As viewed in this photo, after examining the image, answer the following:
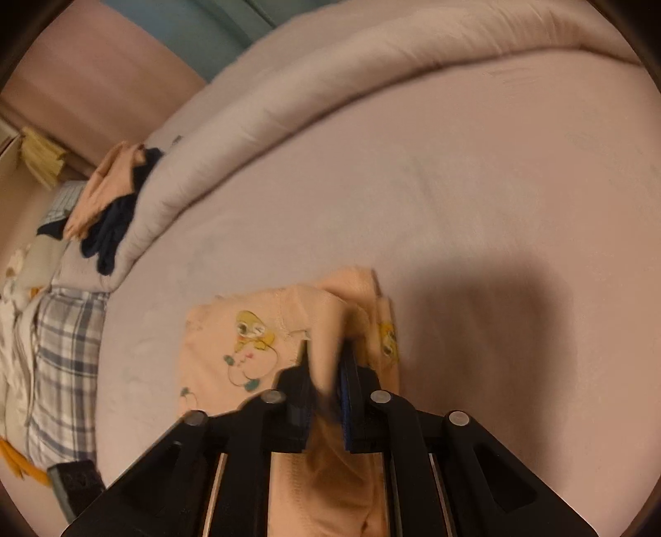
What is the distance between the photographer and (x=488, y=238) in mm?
111

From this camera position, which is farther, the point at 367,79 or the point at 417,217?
the point at 367,79

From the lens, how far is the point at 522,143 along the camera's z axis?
11.2 cm

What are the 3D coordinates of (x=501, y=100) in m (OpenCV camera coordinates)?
(0.143, -0.147, 0.131)

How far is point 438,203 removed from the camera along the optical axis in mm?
134

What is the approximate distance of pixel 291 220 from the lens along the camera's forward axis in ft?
0.65

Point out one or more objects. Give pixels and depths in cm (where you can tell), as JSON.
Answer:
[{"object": "peach garment", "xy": [248, 351], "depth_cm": 13.3}, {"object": "checked cloth", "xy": [66, 364]}, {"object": "rolled duvet", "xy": [331, 83], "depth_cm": 19.1}]

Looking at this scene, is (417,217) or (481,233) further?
(417,217)

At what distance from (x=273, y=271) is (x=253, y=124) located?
0.17 metres

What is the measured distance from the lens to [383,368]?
11.1 cm

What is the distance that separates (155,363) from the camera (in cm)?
25.2

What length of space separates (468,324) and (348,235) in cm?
9.2

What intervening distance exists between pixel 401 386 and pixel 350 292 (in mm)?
55

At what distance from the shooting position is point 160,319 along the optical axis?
11.06 inches

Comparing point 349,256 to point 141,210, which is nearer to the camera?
point 349,256

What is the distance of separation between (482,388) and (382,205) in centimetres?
12.1

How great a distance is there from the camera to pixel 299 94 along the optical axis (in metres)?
0.20

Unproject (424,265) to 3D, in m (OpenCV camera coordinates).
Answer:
(0.051, -0.007, 0.126)
